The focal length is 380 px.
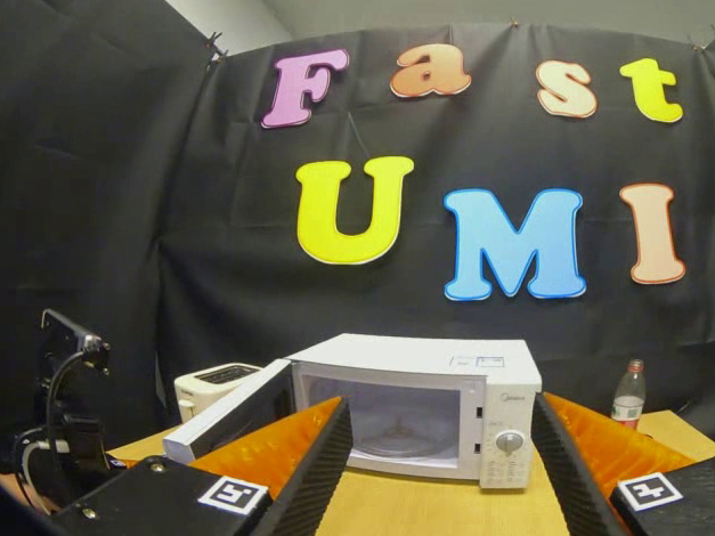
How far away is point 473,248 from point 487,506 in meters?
0.64

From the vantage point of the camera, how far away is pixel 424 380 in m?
0.50

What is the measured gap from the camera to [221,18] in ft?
5.33

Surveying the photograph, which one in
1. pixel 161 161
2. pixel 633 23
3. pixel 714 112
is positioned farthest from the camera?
pixel 633 23

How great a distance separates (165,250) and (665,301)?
144.6 cm

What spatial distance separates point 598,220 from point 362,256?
1.981ft

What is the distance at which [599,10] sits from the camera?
1.37 m

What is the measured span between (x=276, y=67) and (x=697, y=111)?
4.521 feet

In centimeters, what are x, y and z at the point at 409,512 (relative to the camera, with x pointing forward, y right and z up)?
(42.6, 5.0, -41.5)

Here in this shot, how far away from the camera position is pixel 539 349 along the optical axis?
30.08 inches

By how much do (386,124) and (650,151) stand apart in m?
0.75

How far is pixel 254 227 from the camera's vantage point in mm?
1010

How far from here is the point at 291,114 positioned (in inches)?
40.20

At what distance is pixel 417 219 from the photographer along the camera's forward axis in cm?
88.2

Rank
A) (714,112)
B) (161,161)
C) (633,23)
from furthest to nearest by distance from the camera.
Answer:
(633,23)
(161,161)
(714,112)

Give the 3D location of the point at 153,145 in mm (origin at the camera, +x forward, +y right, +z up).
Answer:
(1013, -704, 432)

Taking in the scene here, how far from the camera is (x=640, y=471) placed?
0.06 m

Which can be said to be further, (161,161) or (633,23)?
(633,23)

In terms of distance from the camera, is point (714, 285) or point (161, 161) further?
point (161, 161)

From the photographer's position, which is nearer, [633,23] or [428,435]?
[428,435]

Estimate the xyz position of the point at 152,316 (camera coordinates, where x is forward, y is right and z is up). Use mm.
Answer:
(1044, -678, -181)

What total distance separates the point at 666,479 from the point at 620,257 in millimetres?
872

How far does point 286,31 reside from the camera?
2168 mm
